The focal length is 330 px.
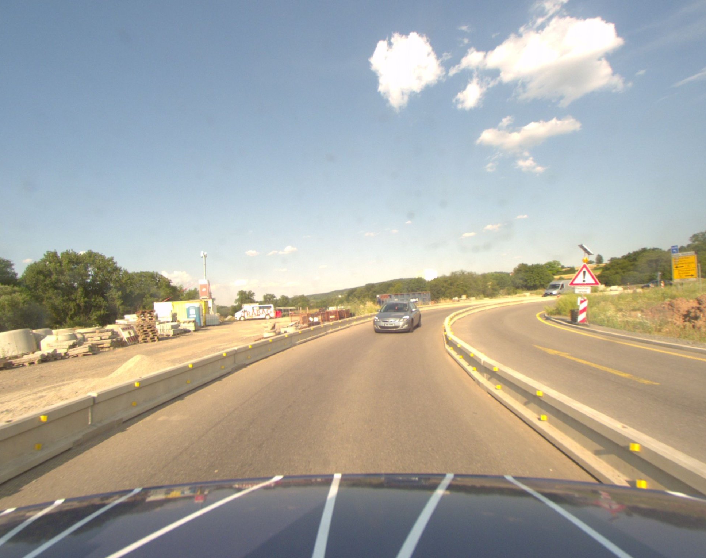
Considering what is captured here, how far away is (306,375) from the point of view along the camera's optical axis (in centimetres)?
745

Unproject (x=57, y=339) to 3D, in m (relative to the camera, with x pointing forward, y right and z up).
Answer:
(13.87, -13.09, -2.67)

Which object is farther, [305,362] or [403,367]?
[305,362]

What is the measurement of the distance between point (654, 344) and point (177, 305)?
110 feet

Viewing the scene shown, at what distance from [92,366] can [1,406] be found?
4545 mm

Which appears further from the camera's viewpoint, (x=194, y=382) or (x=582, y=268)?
(x=582, y=268)

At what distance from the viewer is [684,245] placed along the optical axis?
40.0 m

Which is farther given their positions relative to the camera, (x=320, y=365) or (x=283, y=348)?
(x=283, y=348)

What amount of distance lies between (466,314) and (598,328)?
10.5m

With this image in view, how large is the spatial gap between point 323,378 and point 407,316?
932cm

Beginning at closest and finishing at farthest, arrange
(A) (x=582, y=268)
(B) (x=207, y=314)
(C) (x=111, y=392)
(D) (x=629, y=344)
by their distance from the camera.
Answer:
(C) (x=111, y=392) < (D) (x=629, y=344) < (A) (x=582, y=268) < (B) (x=207, y=314)

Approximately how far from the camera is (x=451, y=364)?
8365mm

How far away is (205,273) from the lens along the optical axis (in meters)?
38.5

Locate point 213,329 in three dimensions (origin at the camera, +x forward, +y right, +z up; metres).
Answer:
(27.49, -11.92, -4.30)

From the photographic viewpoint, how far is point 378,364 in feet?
28.3

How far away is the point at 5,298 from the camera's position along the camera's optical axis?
7488 cm

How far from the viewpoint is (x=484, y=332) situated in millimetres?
14976

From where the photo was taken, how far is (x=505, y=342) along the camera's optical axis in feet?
39.0

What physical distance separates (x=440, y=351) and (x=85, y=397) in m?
8.92

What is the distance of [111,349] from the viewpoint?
1449 centimetres

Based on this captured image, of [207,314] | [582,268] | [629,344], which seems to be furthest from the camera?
[207,314]

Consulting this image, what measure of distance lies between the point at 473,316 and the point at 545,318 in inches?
185

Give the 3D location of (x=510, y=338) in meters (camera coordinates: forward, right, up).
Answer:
(12.82, 5.97, -2.30)
